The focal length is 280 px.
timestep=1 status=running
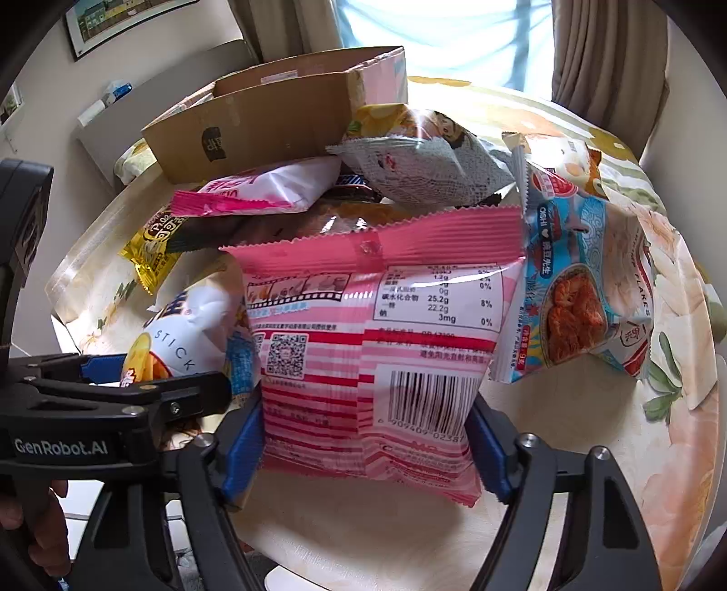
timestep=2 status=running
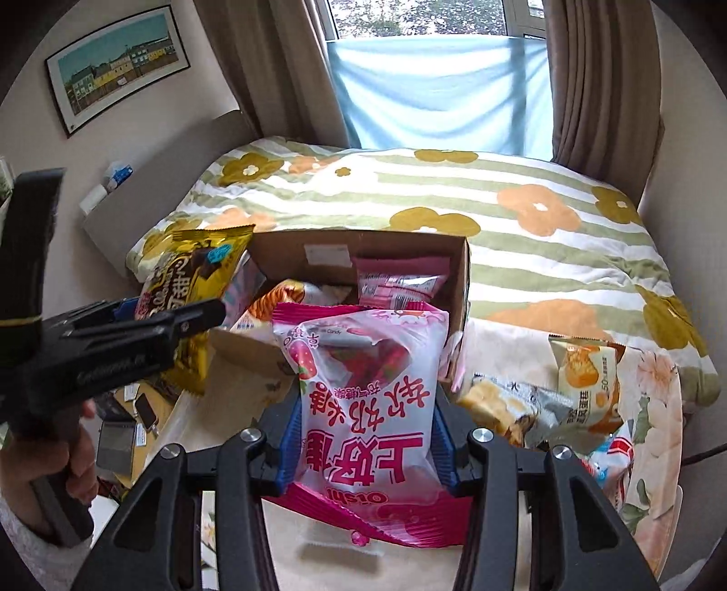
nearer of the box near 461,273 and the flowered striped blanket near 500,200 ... The box
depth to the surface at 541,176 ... 82.1 cm
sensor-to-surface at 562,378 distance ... 24.1 cm
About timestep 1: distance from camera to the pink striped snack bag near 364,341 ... 8.3 cm
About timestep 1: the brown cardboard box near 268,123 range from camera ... 19.0 cm
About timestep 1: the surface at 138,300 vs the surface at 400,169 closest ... The surface at 400,169
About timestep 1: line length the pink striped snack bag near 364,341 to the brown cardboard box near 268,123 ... 21.7 cm
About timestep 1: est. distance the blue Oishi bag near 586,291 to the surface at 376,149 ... 13.0 cm
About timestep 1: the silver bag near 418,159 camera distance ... 10.9 cm
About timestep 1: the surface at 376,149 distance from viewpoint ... 13.9 cm
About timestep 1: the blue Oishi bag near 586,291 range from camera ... 9.1 cm
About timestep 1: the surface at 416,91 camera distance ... 77.9 cm
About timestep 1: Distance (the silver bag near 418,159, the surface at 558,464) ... 12.9 cm
